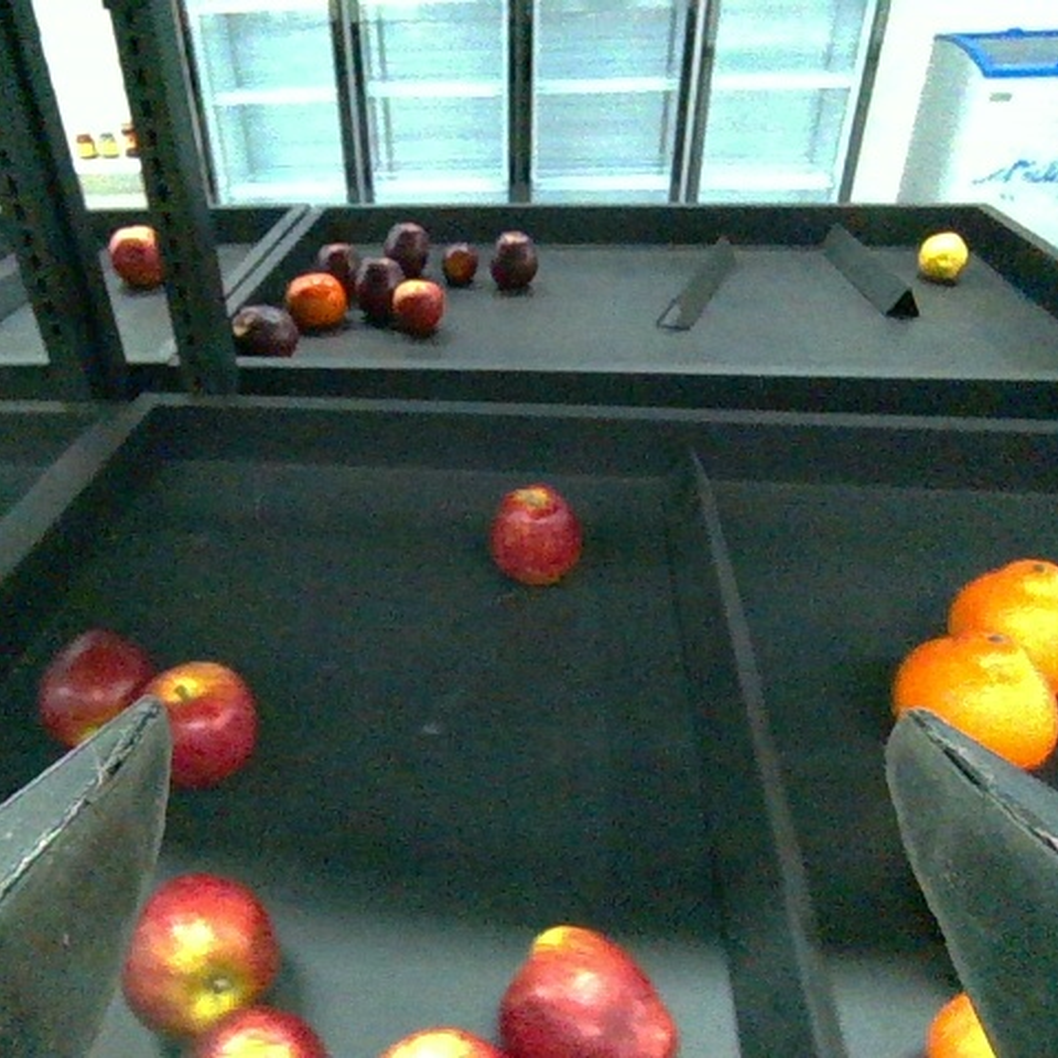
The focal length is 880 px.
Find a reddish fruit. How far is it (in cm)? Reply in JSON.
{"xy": [536, 538], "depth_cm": 76.7}
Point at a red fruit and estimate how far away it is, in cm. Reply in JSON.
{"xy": [580, 1001], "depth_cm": 41.1}
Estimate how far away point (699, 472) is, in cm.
80.1
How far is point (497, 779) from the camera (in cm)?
61.6
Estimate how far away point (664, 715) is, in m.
0.659
